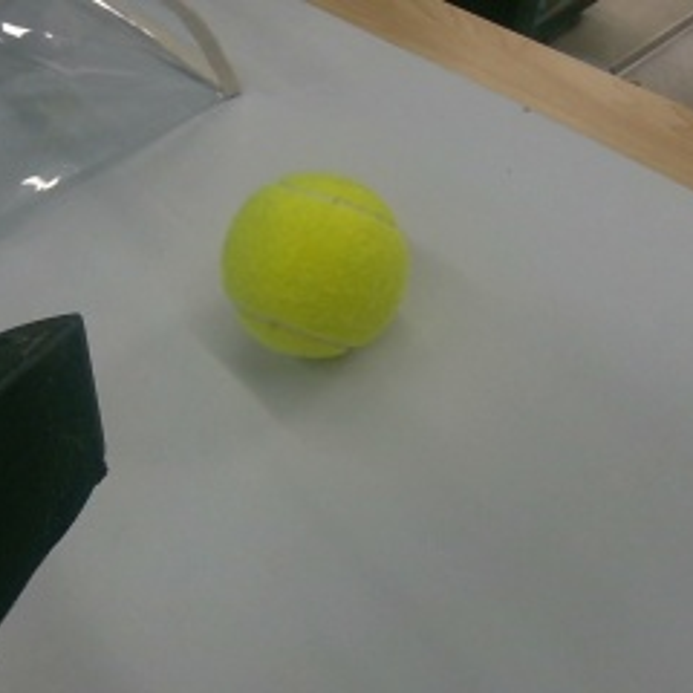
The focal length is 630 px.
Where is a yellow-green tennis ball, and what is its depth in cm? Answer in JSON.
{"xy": [316, 246], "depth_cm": 20.5}
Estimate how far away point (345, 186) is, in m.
0.220
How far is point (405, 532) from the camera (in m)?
0.207
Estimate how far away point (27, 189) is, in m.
0.305
